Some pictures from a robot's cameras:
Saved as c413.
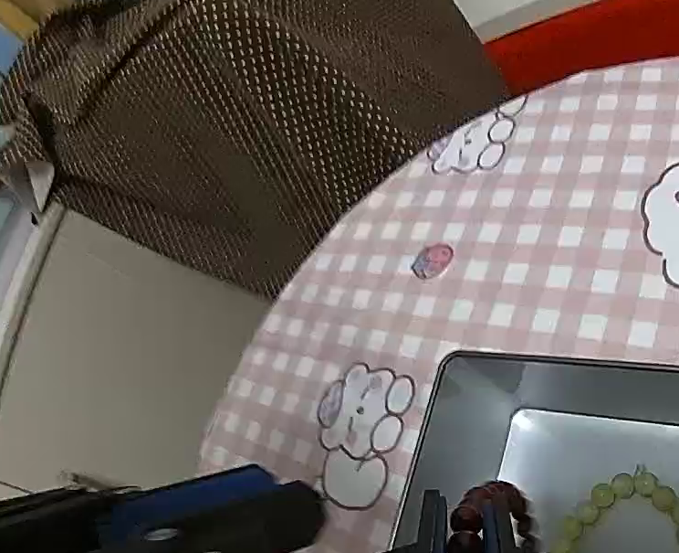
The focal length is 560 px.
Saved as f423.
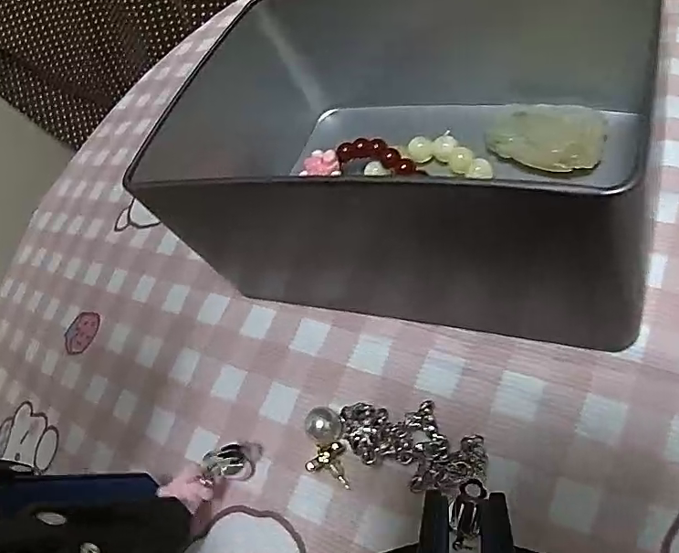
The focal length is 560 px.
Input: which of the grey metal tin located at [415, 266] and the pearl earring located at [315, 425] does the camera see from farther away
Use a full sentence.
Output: Of the grey metal tin located at [415, 266] and the pearl earring located at [315, 425], the one sitting further away is the pearl earring.
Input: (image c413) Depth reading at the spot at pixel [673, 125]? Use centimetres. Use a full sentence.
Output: Looking through the camera, the spot at pixel [673, 125] is about 25.7 cm away.
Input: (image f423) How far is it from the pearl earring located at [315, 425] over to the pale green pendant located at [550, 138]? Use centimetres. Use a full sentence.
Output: The pearl earring located at [315, 425] and the pale green pendant located at [550, 138] are 11.9 cm apart.
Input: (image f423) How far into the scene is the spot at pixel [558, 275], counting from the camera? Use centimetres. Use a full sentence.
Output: In camera coordinates, the spot at pixel [558, 275] has a depth of 11.6 cm.
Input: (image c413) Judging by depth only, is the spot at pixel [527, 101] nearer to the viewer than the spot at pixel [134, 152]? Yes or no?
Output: yes
